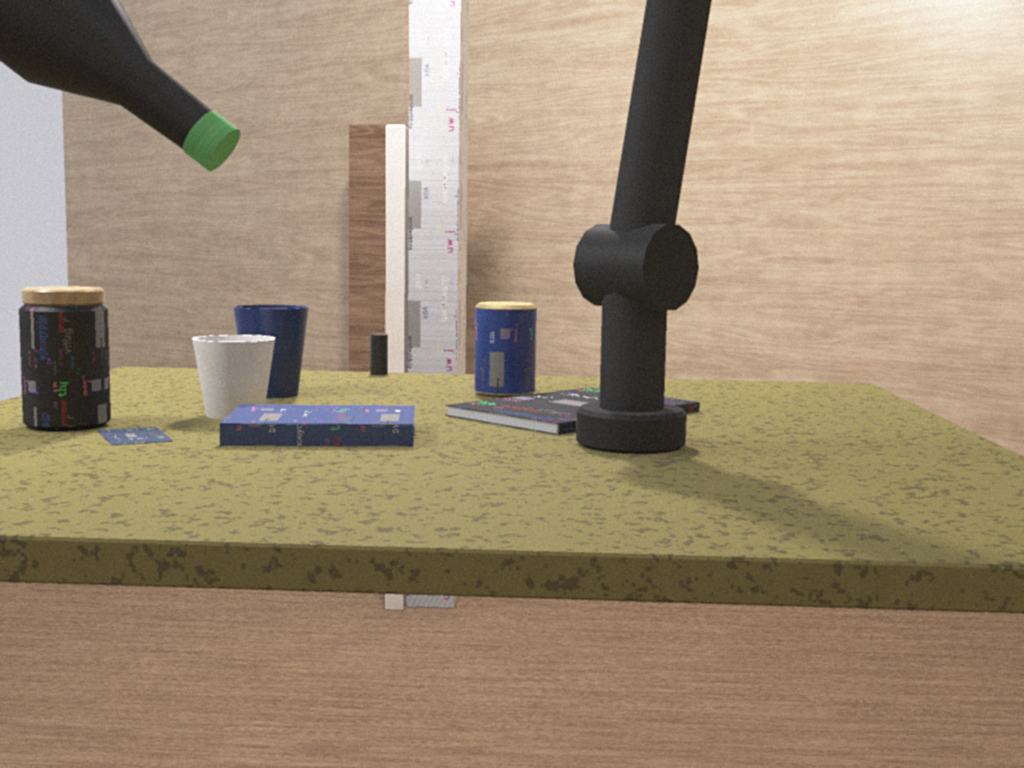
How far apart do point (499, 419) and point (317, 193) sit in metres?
3.728

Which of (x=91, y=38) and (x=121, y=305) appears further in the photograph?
(x=121, y=305)

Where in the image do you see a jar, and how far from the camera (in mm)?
[64, 359], 1089 mm

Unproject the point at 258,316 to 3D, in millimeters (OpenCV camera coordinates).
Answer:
(-287, -76, 1323)

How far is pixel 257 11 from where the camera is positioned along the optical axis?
486.2 centimetres

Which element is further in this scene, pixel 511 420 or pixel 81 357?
pixel 511 420

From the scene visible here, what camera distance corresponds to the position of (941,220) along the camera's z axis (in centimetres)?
324.8

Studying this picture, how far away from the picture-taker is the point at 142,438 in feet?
3.509

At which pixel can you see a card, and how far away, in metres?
(134,436), 1.079 metres

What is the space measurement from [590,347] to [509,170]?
0.705 meters

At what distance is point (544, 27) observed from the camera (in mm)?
3997

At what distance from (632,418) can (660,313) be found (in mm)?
99

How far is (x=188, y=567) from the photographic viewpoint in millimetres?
721

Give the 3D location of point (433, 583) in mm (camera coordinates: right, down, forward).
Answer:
(-48, 122, 714)

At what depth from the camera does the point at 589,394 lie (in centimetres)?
134.2

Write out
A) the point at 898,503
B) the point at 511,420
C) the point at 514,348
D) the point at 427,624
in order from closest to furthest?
the point at 898,503 < the point at 511,420 < the point at 514,348 < the point at 427,624

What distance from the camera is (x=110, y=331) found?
18.709 ft

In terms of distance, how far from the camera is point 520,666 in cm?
263.9

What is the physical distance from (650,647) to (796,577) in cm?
214.0
